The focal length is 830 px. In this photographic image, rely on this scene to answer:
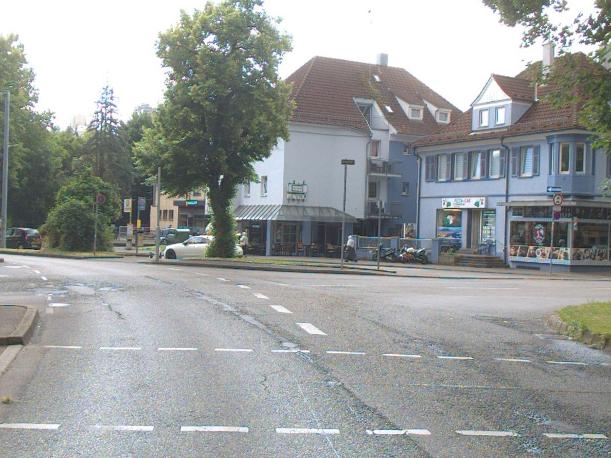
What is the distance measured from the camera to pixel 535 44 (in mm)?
18856

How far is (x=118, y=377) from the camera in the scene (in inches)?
323

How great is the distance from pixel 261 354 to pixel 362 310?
6612 millimetres

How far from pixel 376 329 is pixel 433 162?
138ft

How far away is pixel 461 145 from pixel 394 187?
10.2 m

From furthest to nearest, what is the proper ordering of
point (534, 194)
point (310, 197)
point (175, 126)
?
1. point (310, 197)
2. point (534, 194)
3. point (175, 126)

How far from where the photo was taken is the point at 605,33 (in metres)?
16.8

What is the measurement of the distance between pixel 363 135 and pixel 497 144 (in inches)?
476

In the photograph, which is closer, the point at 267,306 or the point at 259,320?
the point at 259,320

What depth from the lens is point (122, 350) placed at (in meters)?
9.96

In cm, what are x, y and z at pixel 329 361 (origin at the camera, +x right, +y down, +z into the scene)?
(28, 146, 961)

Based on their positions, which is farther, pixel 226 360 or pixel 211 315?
pixel 211 315

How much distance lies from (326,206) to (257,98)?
25.1 m

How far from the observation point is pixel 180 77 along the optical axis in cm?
3619

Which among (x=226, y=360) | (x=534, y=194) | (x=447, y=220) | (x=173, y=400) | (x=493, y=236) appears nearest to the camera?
(x=173, y=400)

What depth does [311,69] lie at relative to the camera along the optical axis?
204 feet

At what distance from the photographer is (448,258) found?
1905 inches

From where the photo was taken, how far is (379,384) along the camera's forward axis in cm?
826

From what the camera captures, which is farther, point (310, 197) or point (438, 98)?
point (438, 98)

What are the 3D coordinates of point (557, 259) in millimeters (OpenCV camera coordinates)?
(13387, 1550, 44670)

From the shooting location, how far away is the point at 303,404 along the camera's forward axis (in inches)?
294

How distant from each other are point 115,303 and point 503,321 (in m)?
7.45

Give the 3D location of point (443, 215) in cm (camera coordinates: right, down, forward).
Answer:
(889, -87, 5391)
